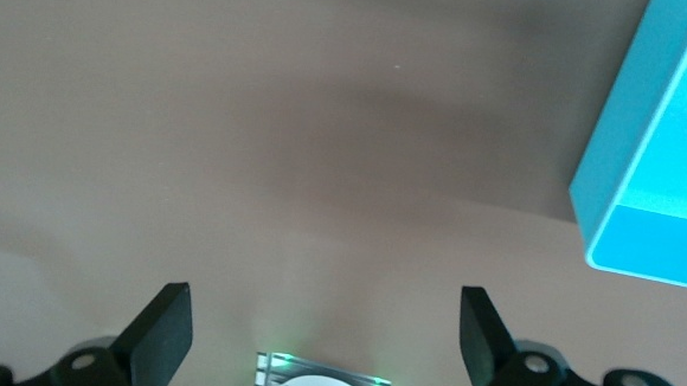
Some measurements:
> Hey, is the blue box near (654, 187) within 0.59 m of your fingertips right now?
Yes
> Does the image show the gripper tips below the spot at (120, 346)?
No
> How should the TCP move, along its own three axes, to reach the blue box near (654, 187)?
0.311 m right; 0.032 m down; 0.292 m forward
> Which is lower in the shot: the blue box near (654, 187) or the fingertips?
The fingertips
